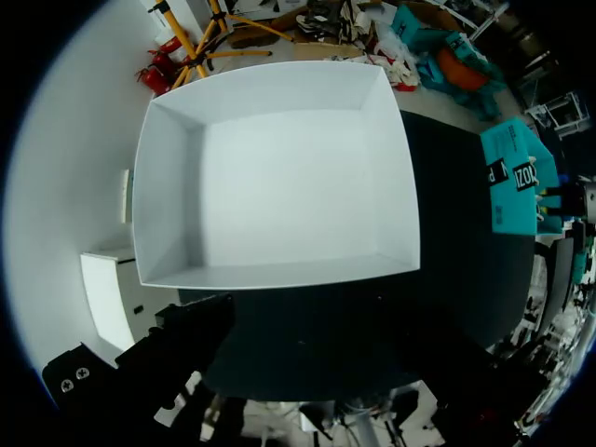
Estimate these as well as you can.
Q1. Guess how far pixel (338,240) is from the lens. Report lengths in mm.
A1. Roughly 342 millimeters.

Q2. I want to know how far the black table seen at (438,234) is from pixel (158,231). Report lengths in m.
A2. Roughly 0.524 meters.

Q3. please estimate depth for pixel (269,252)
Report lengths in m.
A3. Roughly 0.341 meters.

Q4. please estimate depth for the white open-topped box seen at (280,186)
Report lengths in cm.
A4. Roughly 33.9 centimeters.

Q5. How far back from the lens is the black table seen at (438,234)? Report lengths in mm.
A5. Roughly 346 millimeters.

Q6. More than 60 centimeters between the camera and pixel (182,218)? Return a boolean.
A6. False

